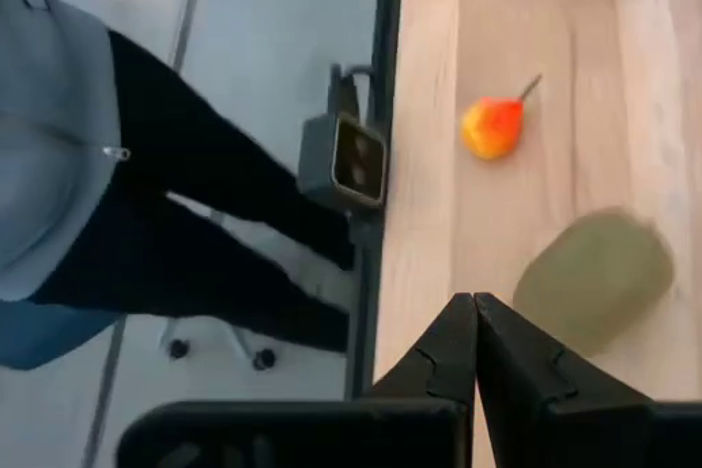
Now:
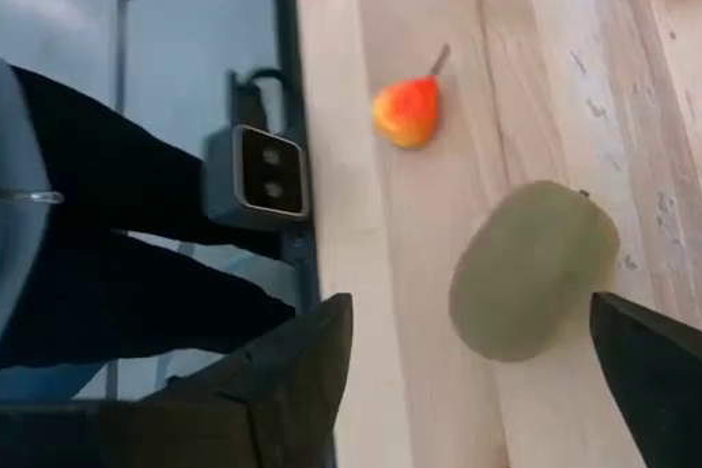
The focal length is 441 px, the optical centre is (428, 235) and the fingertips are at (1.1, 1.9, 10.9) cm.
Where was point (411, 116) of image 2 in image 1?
[497, 133]
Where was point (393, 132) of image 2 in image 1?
[477, 144]
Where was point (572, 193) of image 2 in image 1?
[640, 227]
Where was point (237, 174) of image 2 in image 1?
[334, 157]
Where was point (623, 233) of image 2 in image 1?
[677, 267]
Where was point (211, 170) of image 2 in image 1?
[307, 150]
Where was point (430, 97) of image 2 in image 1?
[516, 119]
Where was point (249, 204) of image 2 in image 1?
[341, 185]
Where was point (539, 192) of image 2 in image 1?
[613, 217]
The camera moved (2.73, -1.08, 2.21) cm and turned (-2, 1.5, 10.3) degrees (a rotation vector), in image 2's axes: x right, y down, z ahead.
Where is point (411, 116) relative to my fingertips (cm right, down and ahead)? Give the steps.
Match in image 1: (497, 133)
Lens distortion: small
Without the rotation = (497, 133) rotated by (2, -1.5, -10.3) degrees = (465, 107)
Disparity in x = 465 - 411 = 54 px
Pixels from centre = 465 - 428 = 37 px
Depth = (focal length * move right - pixels from centre * move ahead) / disparity = (441 * 2.73 - 37 * 2.21) / 54 = (1203.93 - 81.77) / 54 = 1122.16 / 54 = 20.8 cm
Right of the camera = (x - centre x) * depth / focal length = (411 - 428) * 20.8 / 441 = -0.8 cm
Down from the camera = (y - centre y) * depth / focal length = (116 - 235) * 20.8 / 441 = -5.6 cm
From the fingertips = (right, down, depth) - fingertips = (-0.8, -5.6, 20.8) - (1.1, 1.9, 10.9) = (-1.9, -7.5, 9.9) cm
Between the fingers? no
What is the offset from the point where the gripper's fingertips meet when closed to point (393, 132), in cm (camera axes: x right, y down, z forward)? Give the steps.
Match in image 1: (477, 144)
Lens distortion: small
Without the rotation = (477, 144) rotated by (2, -1.5, -10.3) degrees = (447, 122)
Disparity in x = 447 - 393 = 54 px
Pixels from centre = 447 - 428 = 19 px
Depth = (focal length * move right - pixels from centre * move ahead) / disparity = (441 * 2.73 - 19 * 2.21) / 54 = (1203.93 - 41.99) / 54 = 1161.94 / 54 = 21.5 cm
Right of the camera = (x - centre x) * depth / focal length = (393 - 428) * 21.5 / 441 = -1.7 cm
Down from the camera = (y - centre y) * depth / focal length = (132 - 235) * 21.5 / 441 = -5.0 cm
From the fingertips = (right, down, depth) - fingertips = (-1.7, -5.0, 21.5) - (1.1, 1.9, 10.9) = (-2.8, -6.9, 10.6) cm
Between the fingers? no
